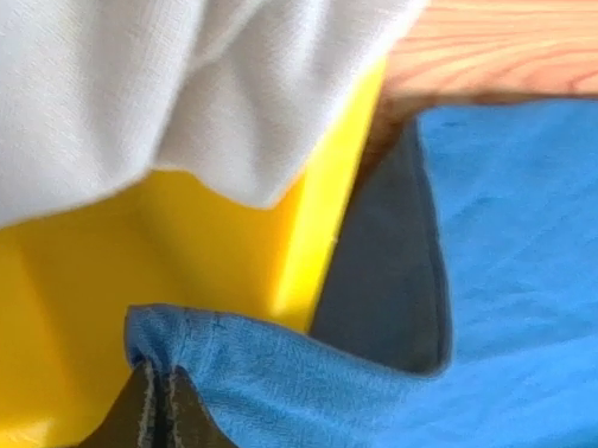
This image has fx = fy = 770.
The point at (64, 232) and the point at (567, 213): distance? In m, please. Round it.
0.19 metres

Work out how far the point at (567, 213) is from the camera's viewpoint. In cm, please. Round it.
30 centimetres

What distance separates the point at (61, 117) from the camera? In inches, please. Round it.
3 inches

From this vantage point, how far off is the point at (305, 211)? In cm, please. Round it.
14 centimetres

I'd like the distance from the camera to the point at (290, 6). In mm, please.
85 millimetres

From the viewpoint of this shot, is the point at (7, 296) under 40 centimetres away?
Yes

